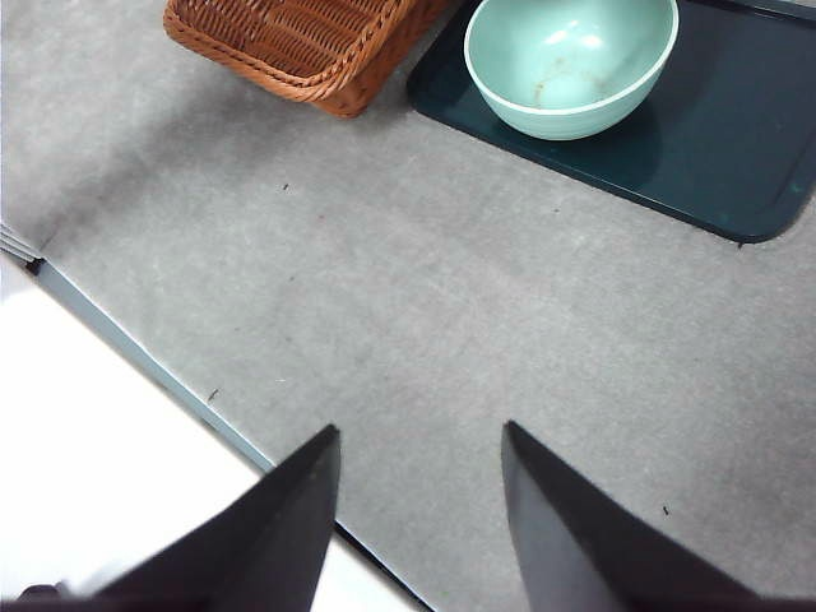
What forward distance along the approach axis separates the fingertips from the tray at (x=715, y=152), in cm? Estimated 24.7 centimeters.
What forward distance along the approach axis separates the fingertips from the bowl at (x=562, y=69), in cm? Estimated 31.3 centimeters.
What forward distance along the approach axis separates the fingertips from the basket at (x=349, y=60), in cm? Estimated 29.9 centimeters.
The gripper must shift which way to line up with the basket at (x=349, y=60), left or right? Confirmed: left.
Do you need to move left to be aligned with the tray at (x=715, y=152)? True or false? False
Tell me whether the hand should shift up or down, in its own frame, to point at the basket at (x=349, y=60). It's up in the gripper's frame.
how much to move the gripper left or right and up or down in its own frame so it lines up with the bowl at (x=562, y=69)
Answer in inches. You'd move 3.8 inches to the right and 3.1 inches up.
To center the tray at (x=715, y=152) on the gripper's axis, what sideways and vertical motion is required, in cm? The sideways and vertical offset from the gripper's axis to the tray at (x=715, y=152) is 17.6 centimeters to the right and 3.2 centimeters up.
